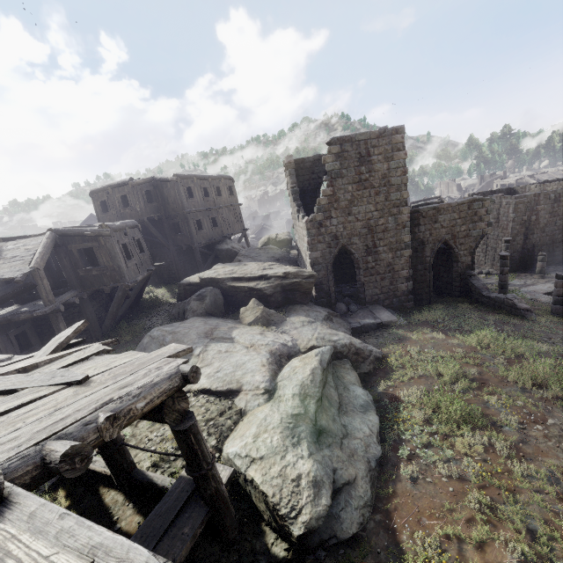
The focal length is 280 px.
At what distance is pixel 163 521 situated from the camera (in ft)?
15.5

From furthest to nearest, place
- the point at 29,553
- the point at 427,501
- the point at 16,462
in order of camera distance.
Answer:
the point at 427,501, the point at 16,462, the point at 29,553

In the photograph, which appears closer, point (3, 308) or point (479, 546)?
point (479, 546)

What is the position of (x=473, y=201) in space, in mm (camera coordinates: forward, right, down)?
(17422, 11896, -4927)

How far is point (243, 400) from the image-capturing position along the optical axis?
798 cm

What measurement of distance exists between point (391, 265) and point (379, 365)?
24.0 ft

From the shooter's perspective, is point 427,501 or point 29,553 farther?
point 427,501

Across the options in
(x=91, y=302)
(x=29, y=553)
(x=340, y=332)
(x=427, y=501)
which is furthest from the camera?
(x=91, y=302)

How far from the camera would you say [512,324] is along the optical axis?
14234 mm

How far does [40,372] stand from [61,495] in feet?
12.1

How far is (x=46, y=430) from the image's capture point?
2.92 metres

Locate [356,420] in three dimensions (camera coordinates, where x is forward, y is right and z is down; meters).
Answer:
(8.04, 2.15, 3.96)

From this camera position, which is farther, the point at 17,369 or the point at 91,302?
the point at 91,302

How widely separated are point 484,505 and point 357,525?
8.42ft

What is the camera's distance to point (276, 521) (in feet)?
17.3

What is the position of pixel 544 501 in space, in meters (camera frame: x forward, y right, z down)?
(5.38, 5.03, 4.21)

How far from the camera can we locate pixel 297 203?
18281 millimetres

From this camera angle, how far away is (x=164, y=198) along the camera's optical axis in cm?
2328

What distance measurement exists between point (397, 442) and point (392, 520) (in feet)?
6.93

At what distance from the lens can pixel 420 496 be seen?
6.08m

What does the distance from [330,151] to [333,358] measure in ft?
34.9

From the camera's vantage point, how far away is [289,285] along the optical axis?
14883 millimetres

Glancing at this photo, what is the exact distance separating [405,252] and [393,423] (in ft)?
36.2
